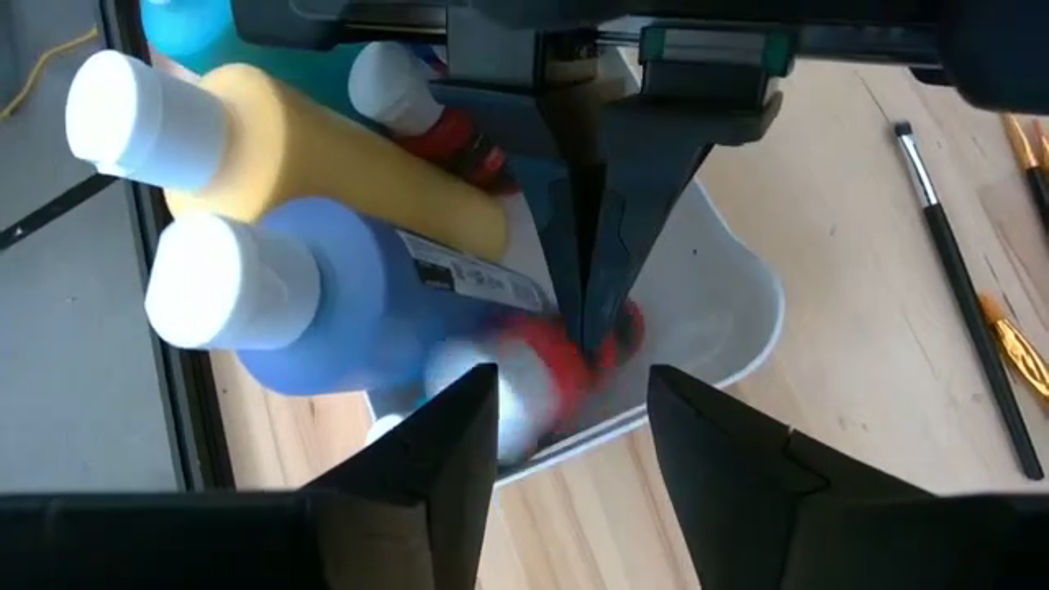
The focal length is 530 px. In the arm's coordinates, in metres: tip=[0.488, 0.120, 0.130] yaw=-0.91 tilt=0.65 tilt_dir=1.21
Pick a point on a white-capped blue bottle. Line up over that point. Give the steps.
White-capped blue bottle: pixel (318, 292)
Where the gripper would land: (667, 398)
Offset right in the picture ≈ -0.056 m
Offset up in the picture ≈ 0.022 m
Picture right, in the arm's axes = (cos(yaw), sin(yaw)) = (cos(-0.91), sin(-0.91)) = (0.614, -0.790)
Picture up, in the arm's axes = (-sin(yaw), cos(yaw)) = (0.790, 0.614)
Move = offset right * picture right + offset up * picture up = -0.056 * (0.614, -0.790) + 0.022 * (0.790, 0.614) = (-0.017, 0.058) m
New position = tip + move = (0.488, 0.120) + (-0.017, 0.058) = (0.471, 0.178) m
Length of the move = sqrt((-0.017)^2 + 0.058^2) = 0.060 m
Lined up before moving (within 0.02 m)? 0.060 >= 0.02, so no
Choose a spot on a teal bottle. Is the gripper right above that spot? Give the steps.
Teal bottle: pixel (190, 30)
Where the gripper would land: (667, 398)
Offset right in the picture ≈ -0.096 m
Offset up in the picture ≈ 0.093 m
Picture right, in the arm's axes = (cos(yaw), sin(yaw)) = (cos(-0.91), sin(-0.91)) = (0.614, -0.790)
Picture up, in the arm's axes = (-sin(yaw), cos(yaw)) = (0.790, 0.614)
Move = offset right * picture right + offset up * picture up = -0.096 * (0.614, -0.790) + 0.093 * (0.790, 0.614) = (0.015, 0.133) m
New position = tip + move = (0.488, 0.120) + (0.015, 0.133) = (0.503, 0.253) m
Length of the move = sqrt(0.015^2 + 0.133^2) = 0.134 m
Lined up (within 0.02 m)? 0.134 >= 0.02, so no
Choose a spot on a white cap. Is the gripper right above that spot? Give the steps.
White cap: pixel (143, 117)
Where the gripper would land: (667, 398)
Offset right in the picture ≈ -0.086 m
Offset up in the picture ≈ 0.059 m
Picture right, in the arm's axes = (cos(yaw), sin(yaw)) = (cos(-0.91), sin(-0.91)) = (0.614, -0.790)
Picture up, in the arm's axes = (-sin(yaw), cos(yaw)) = (0.790, 0.614)
Move = offset right * picture right + offset up * picture up = -0.086 * (0.614, -0.790) + 0.059 * (0.790, 0.614) = (-0.006, 0.104) m
New position = tip + move = (0.488, 0.120) + (-0.006, 0.104) = (0.482, 0.224) m
Length of the move = sqrt((-0.006)^2 + 0.104^2) = 0.104 m
Lined up (within 0.02 m)? 0.104 >= 0.02, so no
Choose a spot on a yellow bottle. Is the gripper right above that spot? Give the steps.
Yellow bottle: pixel (227, 140)
Where the gripper would land: (667, 398)
Offset right in the picture ≈ -0.085 m
Offset up in the picture ≈ 0.063 m
Picture right, in the arm's axes = (cos(yaw), sin(yaw)) = (cos(-0.91), sin(-0.91)) = (0.614, -0.790)
Picture up, in the arm's axes = (-sin(yaw), cos(yaw)) = (0.790, 0.614)
Move = offset right * picture right + offset up * picture up = -0.085 * (0.614, -0.790) + 0.063 * (0.790, 0.614) = (-0.002, 0.106) m
New position = tip + move = (0.488, 0.120) + (-0.002, 0.106) = (0.486, 0.226) m
Length of the move = sqrt((-0.002)^2 + 0.106^2) = 0.106 m
Lined up (within 0.02 m)? 0.106 >= 0.02, so no
